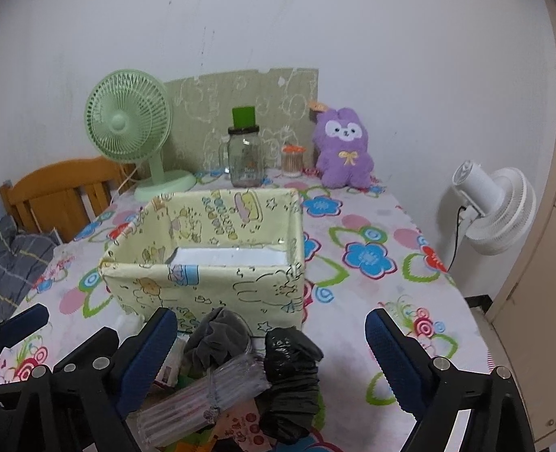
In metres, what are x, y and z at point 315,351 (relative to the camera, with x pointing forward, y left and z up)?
(0.193, -0.033, -0.108)

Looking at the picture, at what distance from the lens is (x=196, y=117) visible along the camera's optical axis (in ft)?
2.040

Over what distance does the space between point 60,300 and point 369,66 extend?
841 millimetres

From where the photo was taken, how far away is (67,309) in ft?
0.830

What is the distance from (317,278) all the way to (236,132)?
36.1 centimetres

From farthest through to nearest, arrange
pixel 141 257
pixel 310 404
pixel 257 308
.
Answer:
pixel 141 257 > pixel 257 308 > pixel 310 404

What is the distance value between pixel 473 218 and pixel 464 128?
0.291 meters

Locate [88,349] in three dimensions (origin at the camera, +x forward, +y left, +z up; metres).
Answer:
(0.094, 0.103, -0.066)

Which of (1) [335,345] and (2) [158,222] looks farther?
(2) [158,222]

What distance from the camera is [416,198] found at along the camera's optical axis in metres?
0.724

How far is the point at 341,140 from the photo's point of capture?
0.539 meters

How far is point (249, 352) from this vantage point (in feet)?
0.587

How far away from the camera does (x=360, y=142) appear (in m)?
0.544

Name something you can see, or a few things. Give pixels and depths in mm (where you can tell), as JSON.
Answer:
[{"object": "table", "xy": [357, 300], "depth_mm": 276}, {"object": "clear wrapped roll", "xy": [204, 397]}, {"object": "yellow fabric box", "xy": [207, 257], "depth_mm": 339}]

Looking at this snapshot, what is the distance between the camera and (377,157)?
66.6cm

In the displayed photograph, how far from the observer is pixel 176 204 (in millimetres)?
322

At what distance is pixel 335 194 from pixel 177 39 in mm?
593

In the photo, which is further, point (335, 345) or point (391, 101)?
point (391, 101)
